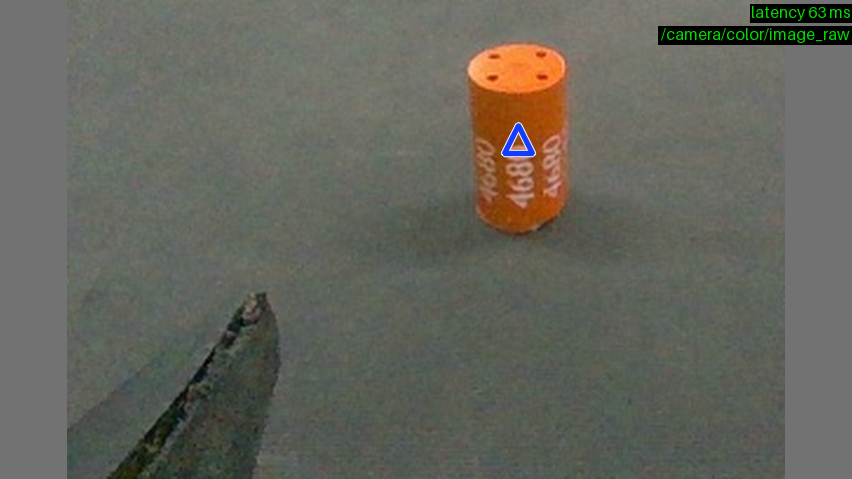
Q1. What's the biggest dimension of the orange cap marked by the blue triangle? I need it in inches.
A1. About 4 in

